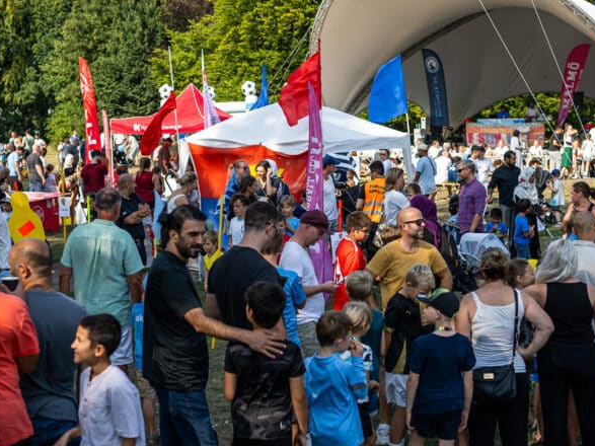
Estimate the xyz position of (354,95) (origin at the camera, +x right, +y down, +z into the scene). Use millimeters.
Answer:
(1723, -3862, 25501)

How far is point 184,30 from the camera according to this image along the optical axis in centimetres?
5431

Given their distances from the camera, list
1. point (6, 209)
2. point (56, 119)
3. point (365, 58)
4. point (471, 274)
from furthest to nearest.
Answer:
point (56, 119) → point (365, 58) → point (6, 209) → point (471, 274)

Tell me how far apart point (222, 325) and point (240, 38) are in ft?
102

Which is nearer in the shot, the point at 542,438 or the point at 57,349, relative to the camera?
the point at 57,349

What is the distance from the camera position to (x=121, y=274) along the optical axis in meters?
5.66

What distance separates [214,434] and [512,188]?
9.75 m

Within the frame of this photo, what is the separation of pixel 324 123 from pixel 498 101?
55.5 ft

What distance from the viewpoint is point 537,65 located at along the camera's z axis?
88.2ft

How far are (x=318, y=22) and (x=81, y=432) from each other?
19367 mm

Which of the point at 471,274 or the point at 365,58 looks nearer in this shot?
the point at 471,274

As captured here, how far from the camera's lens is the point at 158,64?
44471mm

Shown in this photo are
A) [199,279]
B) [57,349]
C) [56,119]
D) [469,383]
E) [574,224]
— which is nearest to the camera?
[57,349]

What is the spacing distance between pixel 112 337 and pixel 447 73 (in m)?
24.9

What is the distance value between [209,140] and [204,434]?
8.20 metres

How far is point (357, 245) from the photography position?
7048 mm

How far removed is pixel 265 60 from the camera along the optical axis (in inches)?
1299

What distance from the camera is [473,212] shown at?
11.8 meters

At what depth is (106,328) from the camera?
3903mm

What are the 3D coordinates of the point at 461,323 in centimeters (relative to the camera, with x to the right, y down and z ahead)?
(103, 63, 527)

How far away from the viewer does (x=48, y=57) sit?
5131 centimetres

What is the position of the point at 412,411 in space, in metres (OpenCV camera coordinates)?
(0.69, 1.13, 5.06)

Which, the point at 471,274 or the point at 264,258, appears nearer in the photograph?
the point at 264,258
